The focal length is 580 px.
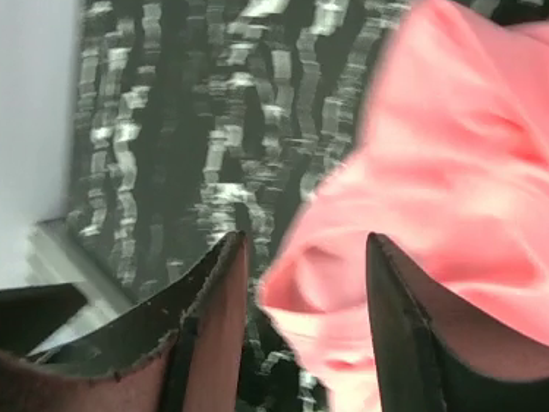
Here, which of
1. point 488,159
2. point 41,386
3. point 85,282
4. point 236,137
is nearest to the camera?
point 41,386

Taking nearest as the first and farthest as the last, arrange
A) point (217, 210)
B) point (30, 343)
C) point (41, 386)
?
point (41, 386) → point (30, 343) → point (217, 210)

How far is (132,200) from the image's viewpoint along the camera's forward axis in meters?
0.50

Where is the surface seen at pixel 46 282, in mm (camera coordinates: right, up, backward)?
(-251, -83, -653)

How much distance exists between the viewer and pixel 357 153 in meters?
0.32

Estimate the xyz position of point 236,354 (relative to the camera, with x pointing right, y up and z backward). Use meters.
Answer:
(-0.008, -0.032, -0.129)

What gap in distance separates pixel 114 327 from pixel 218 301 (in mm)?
21

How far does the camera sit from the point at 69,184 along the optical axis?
0.58 m

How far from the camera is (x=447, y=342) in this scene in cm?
7.8

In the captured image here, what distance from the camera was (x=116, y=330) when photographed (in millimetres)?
89

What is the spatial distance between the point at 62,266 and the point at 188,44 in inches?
12.43

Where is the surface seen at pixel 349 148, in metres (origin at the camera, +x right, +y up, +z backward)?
(0.043, 0.033, -0.323)

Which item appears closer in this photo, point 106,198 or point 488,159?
point 488,159

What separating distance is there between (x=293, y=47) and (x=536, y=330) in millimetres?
204

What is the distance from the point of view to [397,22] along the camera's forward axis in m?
0.29

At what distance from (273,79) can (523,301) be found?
19.6cm

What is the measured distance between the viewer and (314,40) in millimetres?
327

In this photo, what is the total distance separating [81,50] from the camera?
52.5cm

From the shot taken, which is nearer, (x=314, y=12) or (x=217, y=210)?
(x=314, y=12)

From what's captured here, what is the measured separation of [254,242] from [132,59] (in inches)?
7.48

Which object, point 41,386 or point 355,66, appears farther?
point 355,66

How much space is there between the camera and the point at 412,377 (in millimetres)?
84
